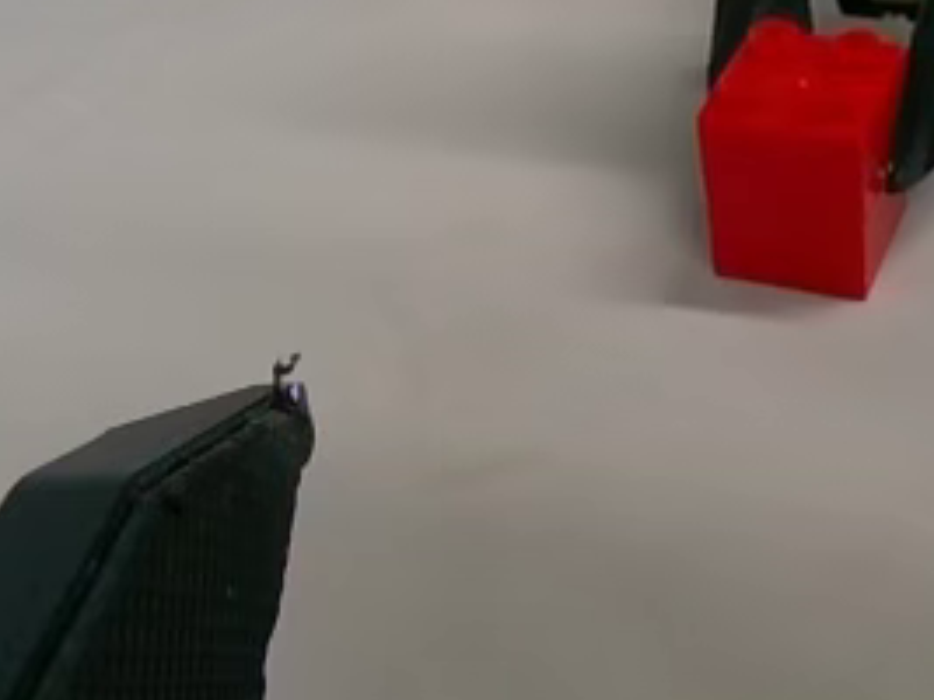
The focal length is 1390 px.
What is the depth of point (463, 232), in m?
0.304
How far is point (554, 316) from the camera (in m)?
0.271
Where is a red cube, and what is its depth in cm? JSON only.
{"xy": [792, 131], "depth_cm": 23.8}
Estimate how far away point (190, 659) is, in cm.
7.8
